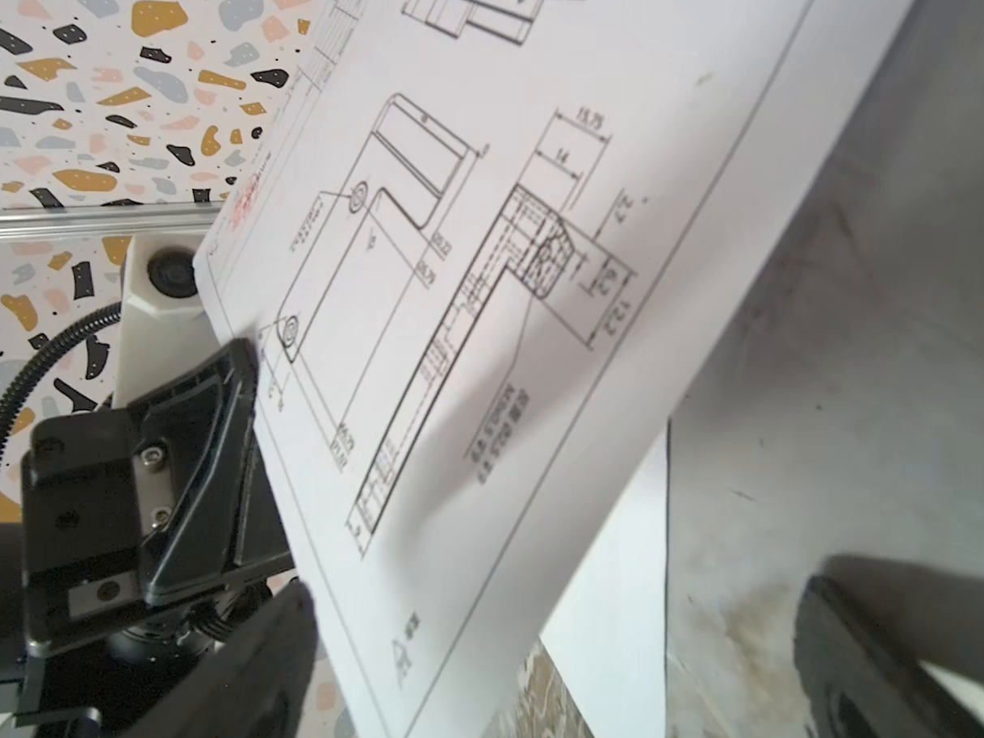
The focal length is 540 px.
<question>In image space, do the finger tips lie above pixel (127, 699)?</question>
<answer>yes</answer>
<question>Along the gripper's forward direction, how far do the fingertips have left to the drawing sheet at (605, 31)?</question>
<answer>43 mm</answer>
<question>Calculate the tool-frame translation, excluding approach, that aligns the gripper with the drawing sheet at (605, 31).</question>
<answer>right by 9 mm and up by 84 mm</answer>
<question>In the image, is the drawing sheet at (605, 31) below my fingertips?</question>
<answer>no</answer>
